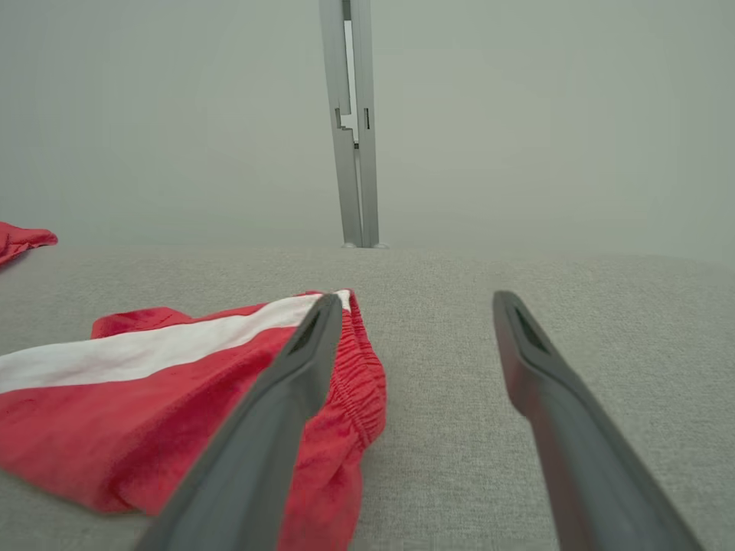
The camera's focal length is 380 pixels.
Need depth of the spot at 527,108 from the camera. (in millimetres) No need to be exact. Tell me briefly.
Depth: 624 millimeters.
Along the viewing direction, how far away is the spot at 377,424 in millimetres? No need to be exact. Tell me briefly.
It's roughly 179 millimeters from the lens.
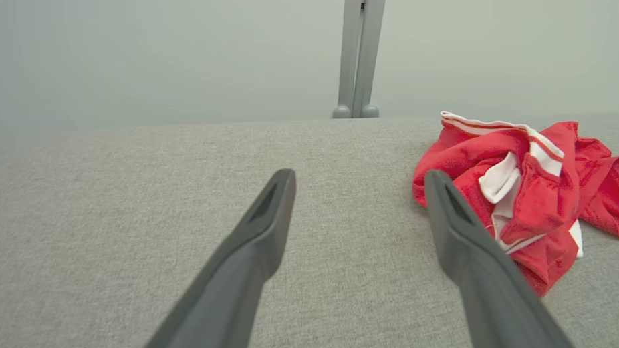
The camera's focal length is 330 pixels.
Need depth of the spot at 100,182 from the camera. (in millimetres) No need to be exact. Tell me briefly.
Depth: 306 millimeters.
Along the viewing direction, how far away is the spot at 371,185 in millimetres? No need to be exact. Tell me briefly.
It's roughly 300 millimeters from the lens.
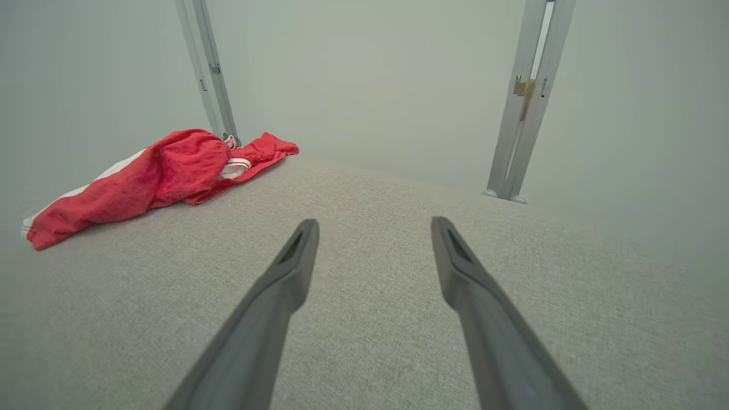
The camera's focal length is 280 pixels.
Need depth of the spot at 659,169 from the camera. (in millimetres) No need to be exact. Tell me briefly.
Depth: 509 millimeters.
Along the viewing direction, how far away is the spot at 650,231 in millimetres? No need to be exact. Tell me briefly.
It's roughly 555 millimeters from the lens.
